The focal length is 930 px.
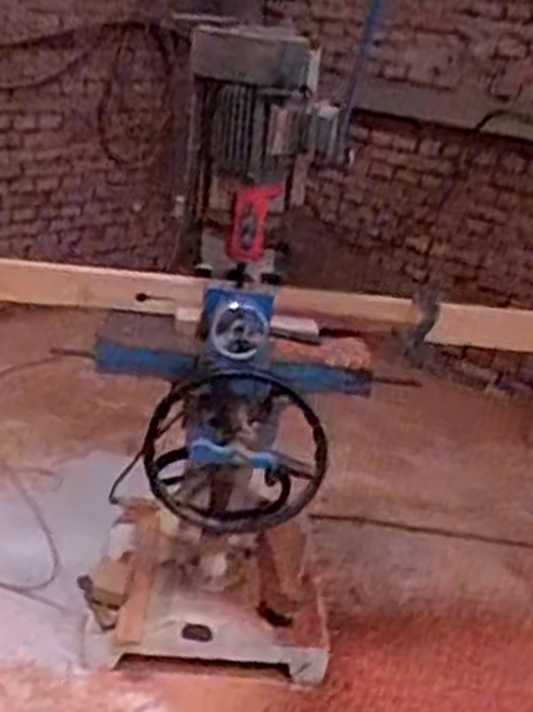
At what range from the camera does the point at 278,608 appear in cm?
193.5

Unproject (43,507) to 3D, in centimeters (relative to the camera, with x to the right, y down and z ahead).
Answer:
(-56.4, 38.2, 232.8)

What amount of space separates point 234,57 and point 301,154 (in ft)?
0.816

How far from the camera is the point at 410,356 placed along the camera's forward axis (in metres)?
1.871

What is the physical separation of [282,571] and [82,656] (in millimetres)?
465

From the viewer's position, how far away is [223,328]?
1.595 metres

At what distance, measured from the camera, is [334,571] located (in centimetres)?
230.4

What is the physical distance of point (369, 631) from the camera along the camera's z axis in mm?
2089

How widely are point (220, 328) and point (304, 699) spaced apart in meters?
0.805

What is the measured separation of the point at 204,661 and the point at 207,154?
1.024m

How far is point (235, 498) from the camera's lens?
190.9 cm

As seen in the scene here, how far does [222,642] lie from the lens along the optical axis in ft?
6.280

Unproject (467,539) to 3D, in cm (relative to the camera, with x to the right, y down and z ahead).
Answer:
(56.1, 51.3, 260.1)

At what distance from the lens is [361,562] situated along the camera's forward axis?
236.7 cm

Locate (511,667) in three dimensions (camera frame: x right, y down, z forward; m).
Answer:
(0.546, 0.694, 2.068)

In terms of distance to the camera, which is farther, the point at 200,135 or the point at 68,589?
the point at 68,589

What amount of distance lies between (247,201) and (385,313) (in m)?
0.350

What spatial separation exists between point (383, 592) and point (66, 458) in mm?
1068

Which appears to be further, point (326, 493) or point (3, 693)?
point (326, 493)

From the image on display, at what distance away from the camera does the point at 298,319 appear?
1.808 m

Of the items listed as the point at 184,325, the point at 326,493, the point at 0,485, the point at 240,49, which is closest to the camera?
the point at 240,49

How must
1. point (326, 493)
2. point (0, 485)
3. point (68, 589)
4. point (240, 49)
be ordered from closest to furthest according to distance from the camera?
point (240, 49), point (68, 589), point (0, 485), point (326, 493)
